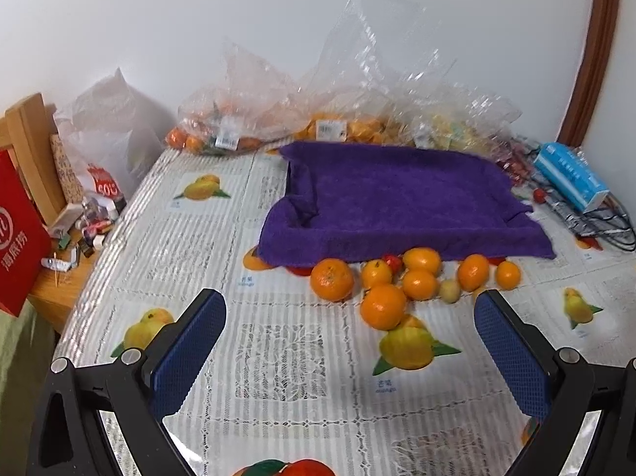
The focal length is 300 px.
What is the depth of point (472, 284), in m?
0.295
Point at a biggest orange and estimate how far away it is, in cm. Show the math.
Pixel: (382, 305)
Endpoints: (374, 329), (394, 285)
Span in the image = sqrt((394 - 374)^2 + (329 - 285)^2) = 48 px
Physical span: about 4.3 cm
Depth = focal length * physical span / span in the image = 300 * 4.3 / 48 = 26.9 cm
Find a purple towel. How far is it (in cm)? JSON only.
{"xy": [400, 200], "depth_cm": 42.7}
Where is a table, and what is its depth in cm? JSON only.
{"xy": [160, 237], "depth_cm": 31.8}
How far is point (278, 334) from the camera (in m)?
0.252
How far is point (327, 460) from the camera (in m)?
0.166
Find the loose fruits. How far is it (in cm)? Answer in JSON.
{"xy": [416, 282], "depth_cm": 28.8}
